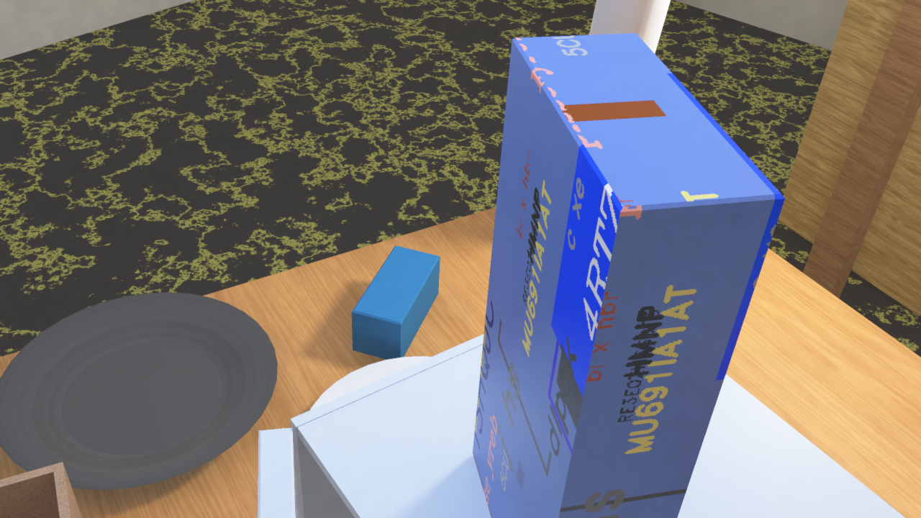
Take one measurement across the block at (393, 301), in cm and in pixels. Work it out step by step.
Physical size: about 6.0 cm
Edges: (368, 287), (424, 318)
Apparent size = sqrt((424 - 368)^2 + (318 - 287)^2) = 64 px
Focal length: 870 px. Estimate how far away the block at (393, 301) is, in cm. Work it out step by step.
Depth = focal length * physical size / apparent size = 870 * 6.0 / 64 = 81.6 cm
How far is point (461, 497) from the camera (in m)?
0.343
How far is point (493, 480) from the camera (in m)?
0.325
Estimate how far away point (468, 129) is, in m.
2.598
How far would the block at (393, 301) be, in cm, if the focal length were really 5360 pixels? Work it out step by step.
Depth = focal length * physical size / apparent size = 5360 * 6.0 / 64 = 502.5 cm
